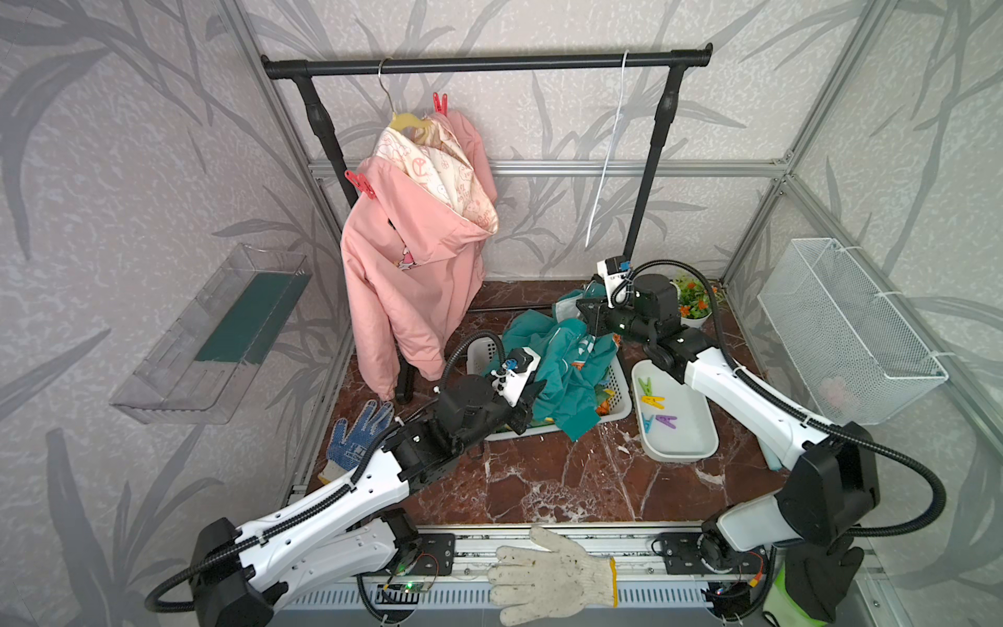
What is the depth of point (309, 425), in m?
0.979
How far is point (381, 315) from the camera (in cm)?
69.7
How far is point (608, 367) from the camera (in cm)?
91.9
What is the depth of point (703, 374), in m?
0.549
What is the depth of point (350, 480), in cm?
47.6
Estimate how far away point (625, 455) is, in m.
0.880
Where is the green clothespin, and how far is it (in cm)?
(646, 387), 97.6 cm
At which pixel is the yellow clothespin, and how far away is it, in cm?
(648, 399), 95.2 cm
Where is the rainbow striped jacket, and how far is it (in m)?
(603, 395), 0.880 m
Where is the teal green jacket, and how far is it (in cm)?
(566, 351), 72.7 cm
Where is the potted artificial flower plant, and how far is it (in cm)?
(696, 300), 98.3 cm
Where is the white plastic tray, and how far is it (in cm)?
(676, 422), 92.8 cm
